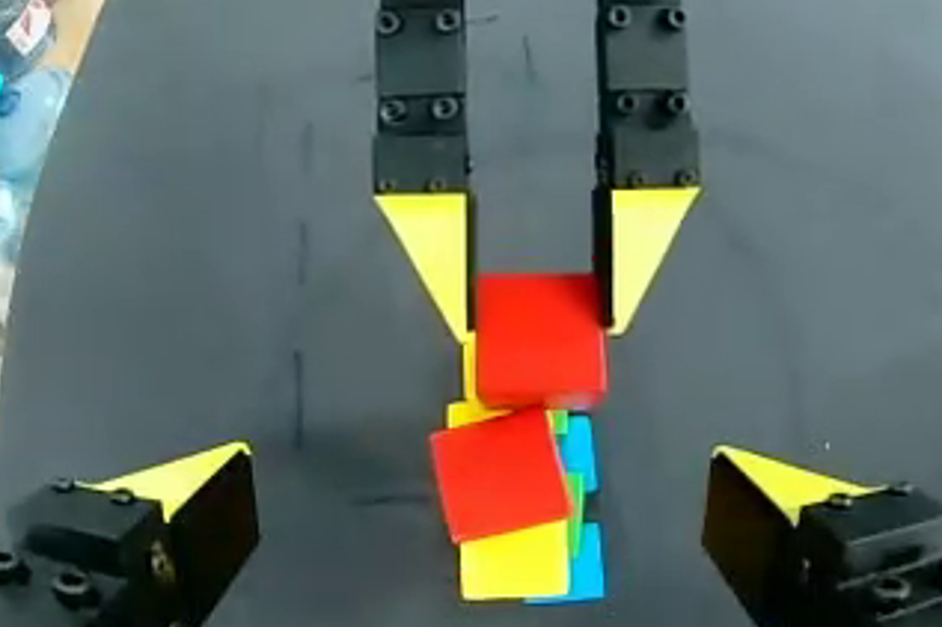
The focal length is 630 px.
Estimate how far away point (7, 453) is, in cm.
28.0
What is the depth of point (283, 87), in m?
0.370
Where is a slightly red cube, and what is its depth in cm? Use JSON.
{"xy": [539, 319], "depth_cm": 15.3}
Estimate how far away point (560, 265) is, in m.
0.297
